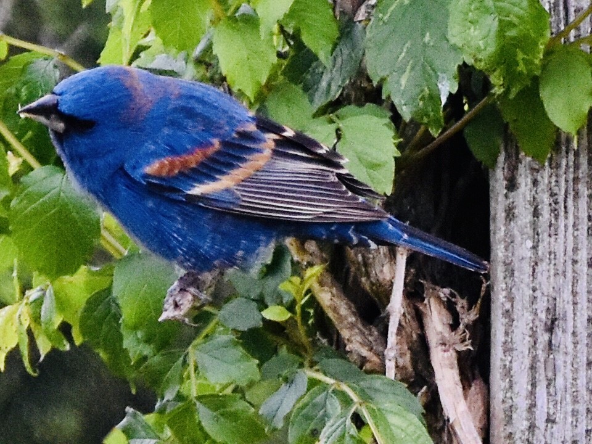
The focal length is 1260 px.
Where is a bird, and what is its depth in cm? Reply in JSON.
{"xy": [210, 173], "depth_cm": 41.0}
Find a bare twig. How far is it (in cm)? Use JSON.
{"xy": [395, 311], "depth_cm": 37.4}
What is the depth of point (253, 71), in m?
0.370
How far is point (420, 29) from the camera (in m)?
0.353
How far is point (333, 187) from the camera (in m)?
0.391
